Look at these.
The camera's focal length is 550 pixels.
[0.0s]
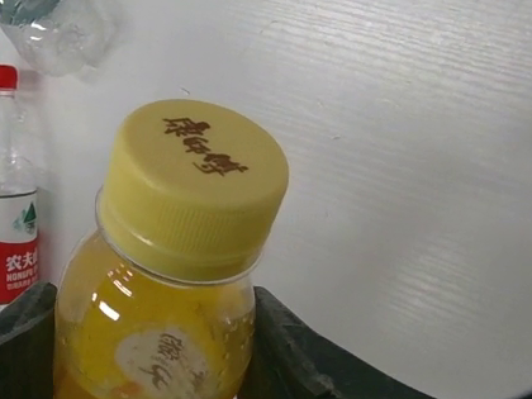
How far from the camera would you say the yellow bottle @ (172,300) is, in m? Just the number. 0.099
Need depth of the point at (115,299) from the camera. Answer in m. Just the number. 0.099
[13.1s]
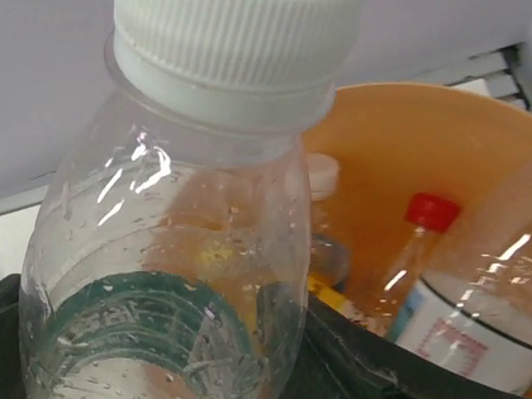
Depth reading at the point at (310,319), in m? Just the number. 0.111
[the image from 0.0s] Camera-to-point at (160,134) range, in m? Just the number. 0.098
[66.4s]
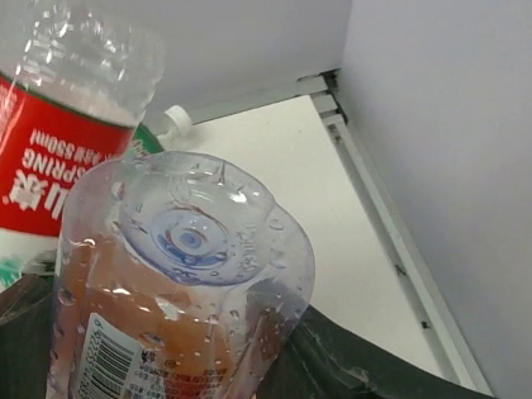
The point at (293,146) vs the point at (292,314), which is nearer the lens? point at (292,314)
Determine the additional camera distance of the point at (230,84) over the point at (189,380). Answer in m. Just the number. 0.513
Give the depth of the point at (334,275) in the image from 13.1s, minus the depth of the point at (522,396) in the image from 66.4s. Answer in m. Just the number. -0.108
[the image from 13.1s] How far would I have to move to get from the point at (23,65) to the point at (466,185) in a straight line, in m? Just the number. 0.393
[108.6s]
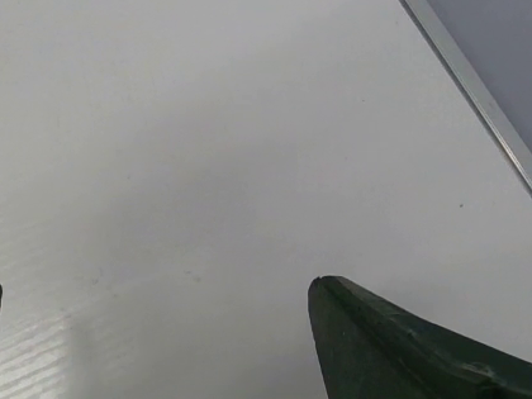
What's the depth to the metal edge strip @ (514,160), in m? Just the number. 0.278
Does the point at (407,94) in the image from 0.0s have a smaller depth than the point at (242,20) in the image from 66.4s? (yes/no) Yes
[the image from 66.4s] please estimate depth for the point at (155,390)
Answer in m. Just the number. 0.109
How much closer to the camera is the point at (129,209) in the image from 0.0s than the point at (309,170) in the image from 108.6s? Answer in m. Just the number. 0.159
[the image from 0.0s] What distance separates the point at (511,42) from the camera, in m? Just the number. 0.296
